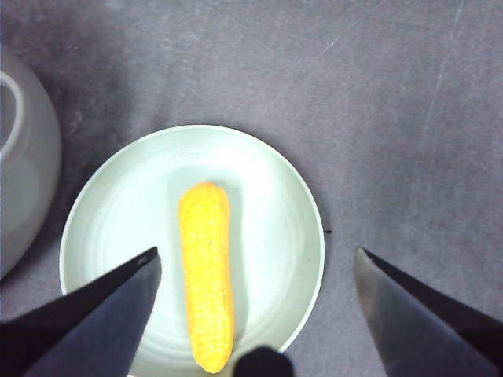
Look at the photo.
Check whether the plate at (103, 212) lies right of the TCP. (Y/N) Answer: N.
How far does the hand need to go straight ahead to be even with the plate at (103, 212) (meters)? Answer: 0.153m.
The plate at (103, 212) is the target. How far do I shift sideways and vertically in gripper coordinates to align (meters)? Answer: Left: 0.128m; down: 0.054m.
